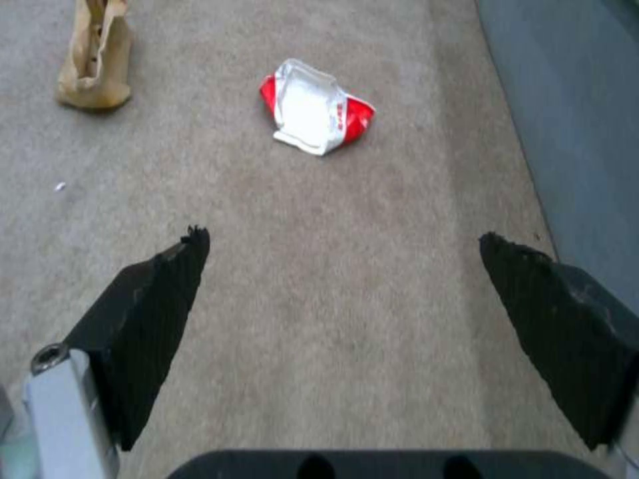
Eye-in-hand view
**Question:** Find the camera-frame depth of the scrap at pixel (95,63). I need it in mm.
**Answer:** 395

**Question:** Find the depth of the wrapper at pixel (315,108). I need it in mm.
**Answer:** 416

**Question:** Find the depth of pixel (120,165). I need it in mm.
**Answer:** 366

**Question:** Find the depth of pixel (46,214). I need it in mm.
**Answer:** 320

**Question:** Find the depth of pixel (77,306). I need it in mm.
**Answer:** 279

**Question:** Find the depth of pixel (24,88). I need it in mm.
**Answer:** 406

